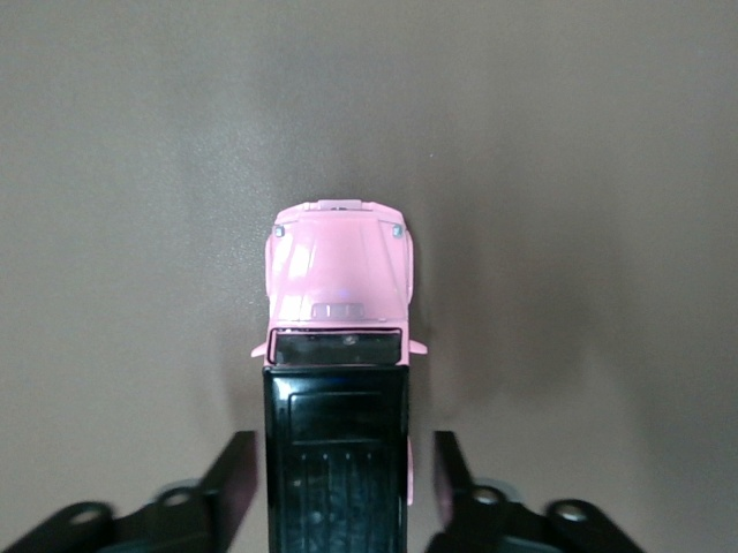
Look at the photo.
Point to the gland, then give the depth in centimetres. Not visible.
At which pixel can you see the jeep, and how far away, in centimetres? [337, 278], 14.1 cm
